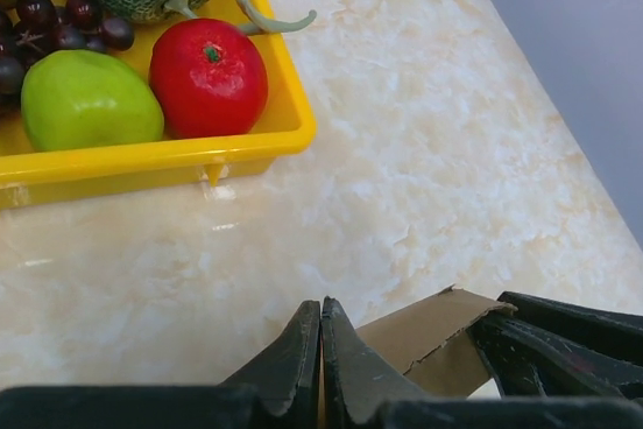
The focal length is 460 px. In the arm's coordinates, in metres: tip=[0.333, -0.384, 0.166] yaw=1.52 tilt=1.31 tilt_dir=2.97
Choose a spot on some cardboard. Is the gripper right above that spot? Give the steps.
Cardboard: pixel (423, 339)
Spot straight below the gripper: (221, 376)
Offset right in the image ≈ 0.040 m
Offset up in the image ≈ -0.006 m (as if seen from straight overhead; perspective puts the point's pixel above the landing spot)
Image right, in the arm's axes = (cos(yaw), sin(yaw)) = (cos(1.52), sin(1.52)) = (0.051, 0.999)
Image up, in the arm's axes = (-sin(yaw), cos(yaw)) = (-0.999, 0.051)
Move = offset right * image right + offset up * image up = 0.040 * (0.051, 0.999) + (-0.006) * (-0.999, 0.051) = (0.008, 0.040) m
Goal = tip + move = (0.333, -0.384) + (0.008, 0.040) = (0.341, -0.344) m
Distance to move = sqrt(0.008^2 + 0.040^2) = 0.041 m
Lined up (within 0.02 m)? 0.041 >= 0.02, so no
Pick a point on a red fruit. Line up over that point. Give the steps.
Red fruit: pixel (209, 74)
Spot straight below the gripper: (221, 376)
Offset right in the image ≈ -0.038 m
Offset up in the image ≈ 0.159 m
Image right, in the arm's axes = (cos(yaw), sin(yaw)) = (cos(1.52), sin(1.52)) = (0.051, 0.999)
Image up, in the arm's axes = (-sin(yaw), cos(yaw)) = (-0.999, 0.051)
Move = offset right * image right + offset up * image up = -0.038 * (0.051, 0.999) + 0.159 * (-0.999, 0.051) = (-0.161, -0.030) m
Goal = tip + move = (0.333, -0.384) + (-0.161, -0.030) = (0.172, -0.414) m
Distance to move = sqrt((-0.161)^2 + (-0.030)^2) = 0.164 m
Already lined up (within 0.02 m)? 0.164 >= 0.02, so no
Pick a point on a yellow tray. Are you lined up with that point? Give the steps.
Yellow tray: pixel (9, 176)
Spot straight below the gripper: (221, 376)
Offset right in the image ≈ -0.121 m
Offset up in the image ≈ 0.074 m
Image right, in the arm's axes = (cos(yaw), sin(yaw)) = (cos(1.52), sin(1.52)) = (0.051, 0.999)
Image up, in the arm's axes = (-sin(yaw), cos(yaw)) = (-0.999, 0.051)
Move = offset right * image right + offset up * image up = -0.121 * (0.051, 0.999) + 0.074 * (-0.999, 0.051) = (-0.080, -0.117) m
Goal = tip + move = (0.333, -0.384) + (-0.080, -0.117) = (0.253, -0.501) m
Distance to move = sqrt((-0.080)^2 + (-0.117)^2) = 0.142 m
Lined up (within 0.02 m)? 0.142 >= 0.02, so no
